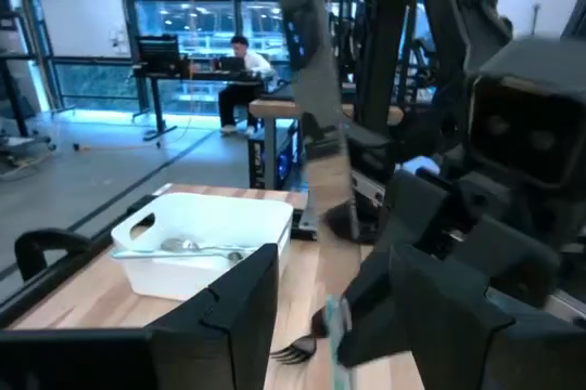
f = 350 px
### Quick one: lateral offset from the jaws to the white bin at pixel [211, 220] (centimeters)?
left 14.4

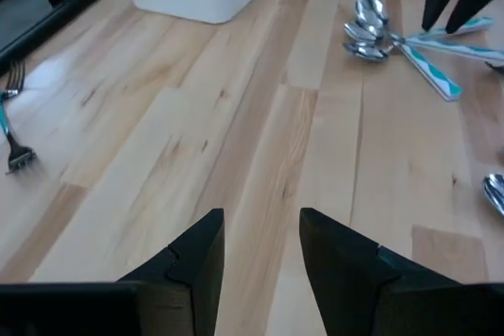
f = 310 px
### Quick one: lateral offset from the jaws to the white bin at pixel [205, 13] (centimeters)?
left 5.3

